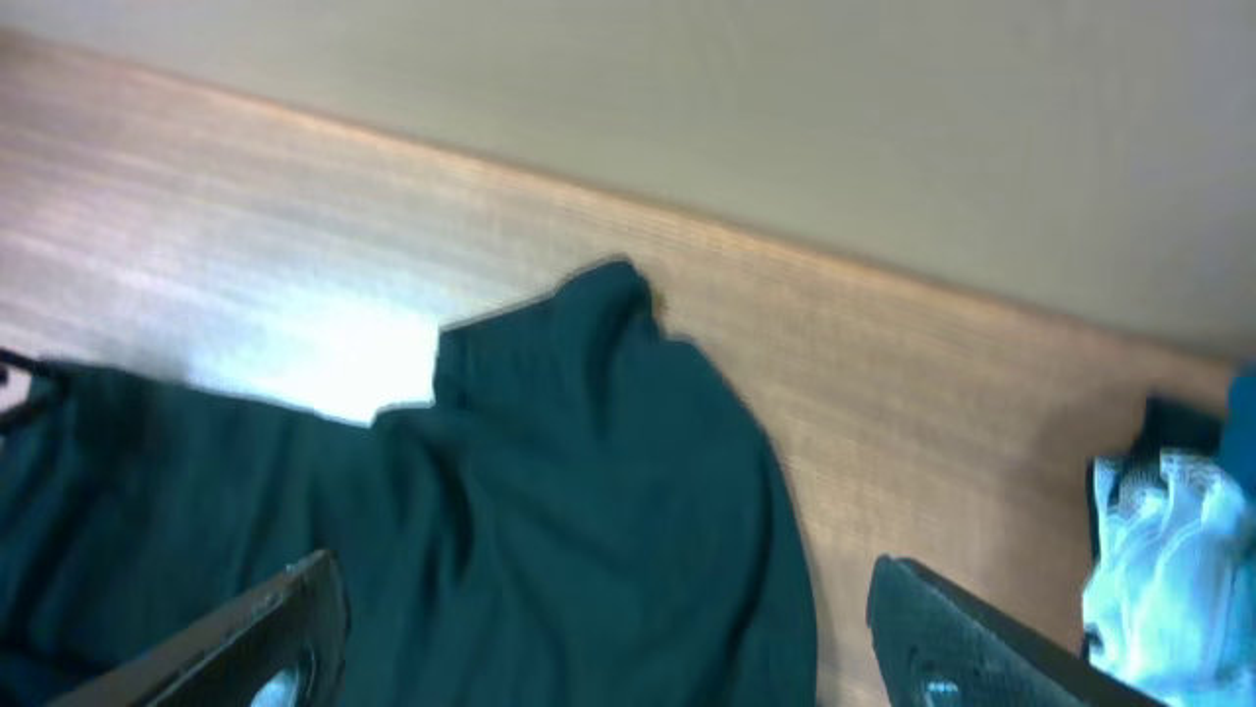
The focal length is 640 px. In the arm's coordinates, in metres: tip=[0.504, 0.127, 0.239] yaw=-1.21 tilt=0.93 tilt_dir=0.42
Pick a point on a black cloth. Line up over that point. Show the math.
Black cloth: pixel (552, 517)
Where the gripper would land: (658, 660)
Error right in the picture ≈ -0.056 m
Error up in the picture ≈ 0.072 m
Picture right, in the arm's axes = (cos(yaw), sin(yaw)) = (cos(-1.21), sin(-1.21)) = (0.353, -0.936)
Picture up, in the arm's axes = (-sin(yaw), cos(yaw)) = (0.936, 0.353)
Move = error right · picture right + error up · picture up = -0.056 · (0.353, -0.936) + 0.072 · (0.936, 0.353) = (0.048, 0.078) m
Target = tip + move = (0.504, 0.127) + (0.048, 0.078) = (0.552, 0.205) m
Length of the move = √(0.048² + 0.078²) = 0.092 m
Already lined up (within 0.02 m)? 0.092 ≥ 0.02, so no
